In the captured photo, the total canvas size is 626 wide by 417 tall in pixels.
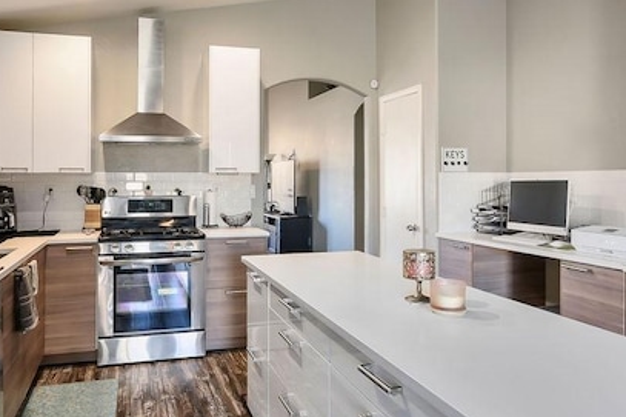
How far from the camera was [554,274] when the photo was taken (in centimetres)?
427

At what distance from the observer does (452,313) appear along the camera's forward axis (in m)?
1.71

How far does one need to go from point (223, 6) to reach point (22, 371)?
3.41 meters

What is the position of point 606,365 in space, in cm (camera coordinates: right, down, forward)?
(66, 35, 125)

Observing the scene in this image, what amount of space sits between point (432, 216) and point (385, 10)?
2066 mm

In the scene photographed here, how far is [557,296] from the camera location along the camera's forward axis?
425 centimetres

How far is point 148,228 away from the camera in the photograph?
458cm

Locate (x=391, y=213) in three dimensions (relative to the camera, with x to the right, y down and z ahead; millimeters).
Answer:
(731, 41, 5178)

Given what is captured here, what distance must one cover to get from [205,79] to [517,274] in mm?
3053

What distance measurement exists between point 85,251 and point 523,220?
125 inches

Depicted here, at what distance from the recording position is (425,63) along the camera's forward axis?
4.60 metres

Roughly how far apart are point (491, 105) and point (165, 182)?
2853mm

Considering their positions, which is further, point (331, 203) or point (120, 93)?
point (331, 203)

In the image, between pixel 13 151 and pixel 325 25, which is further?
pixel 325 25

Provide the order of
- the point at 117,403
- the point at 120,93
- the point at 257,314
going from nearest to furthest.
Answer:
the point at 257,314, the point at 117,403, the point at 120,93

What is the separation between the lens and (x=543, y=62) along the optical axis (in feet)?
13.8

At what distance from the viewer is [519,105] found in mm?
4488

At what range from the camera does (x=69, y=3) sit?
4.25 m

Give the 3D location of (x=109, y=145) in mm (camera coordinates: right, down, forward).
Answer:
(-1728, -539, 4781)

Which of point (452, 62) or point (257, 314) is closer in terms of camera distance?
point (257, 314)

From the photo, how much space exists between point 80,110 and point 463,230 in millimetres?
3192

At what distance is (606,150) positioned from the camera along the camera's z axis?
3698mm

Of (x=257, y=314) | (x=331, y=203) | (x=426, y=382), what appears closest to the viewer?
(x=426, y=382)
